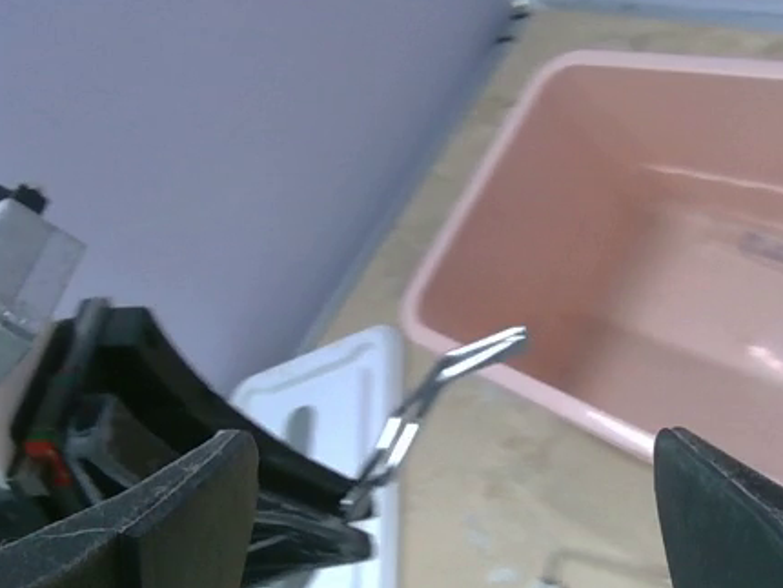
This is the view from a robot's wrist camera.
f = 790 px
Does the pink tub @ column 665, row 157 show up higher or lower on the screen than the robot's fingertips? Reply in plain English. In the shot, the pink tub @ column 665, row 157 appears higher than the robot's fingertips.
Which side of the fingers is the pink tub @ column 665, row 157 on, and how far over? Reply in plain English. 14 cm right or so.
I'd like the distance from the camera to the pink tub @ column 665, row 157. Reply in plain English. Approximately 53 cm.
